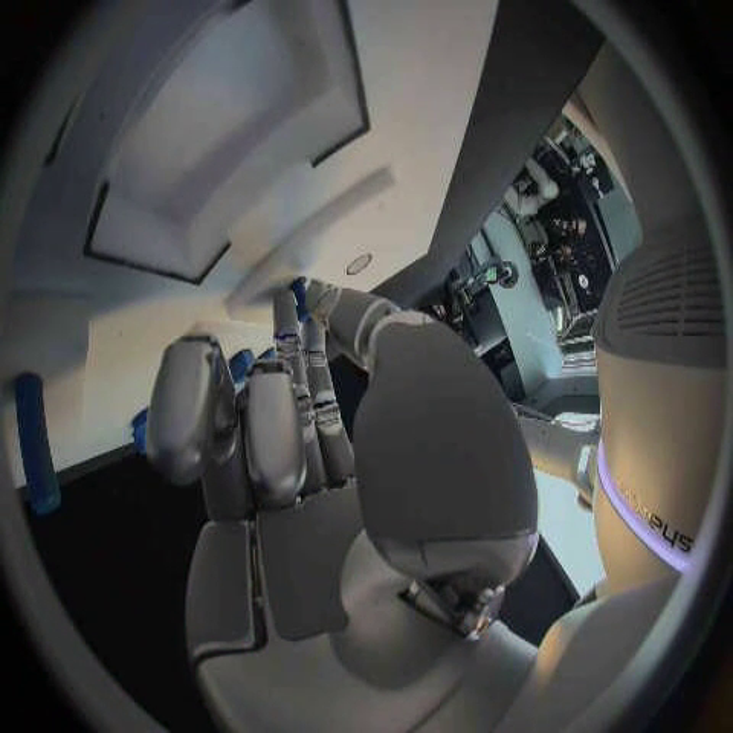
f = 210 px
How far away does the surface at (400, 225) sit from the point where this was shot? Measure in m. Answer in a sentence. The surface at (400, 225) sits 0.142 m from the camera.
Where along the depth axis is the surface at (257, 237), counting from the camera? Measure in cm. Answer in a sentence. The surface at (257, 237) sits 7.7 cm from the camera.
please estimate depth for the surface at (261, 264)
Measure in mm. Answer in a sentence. Seen from the camera, the surface at (261, 264) lies at a depth of 94 mm.
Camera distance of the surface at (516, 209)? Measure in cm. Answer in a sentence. In this image, the depth of the surface at (516, 209) is roughly 154.1 cm.
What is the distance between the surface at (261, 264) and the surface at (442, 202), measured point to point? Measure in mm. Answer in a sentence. A straight line from the surface at (261, 264) to the surface at (442, 202) would be 141 mm long.
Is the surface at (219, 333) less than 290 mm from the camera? yes
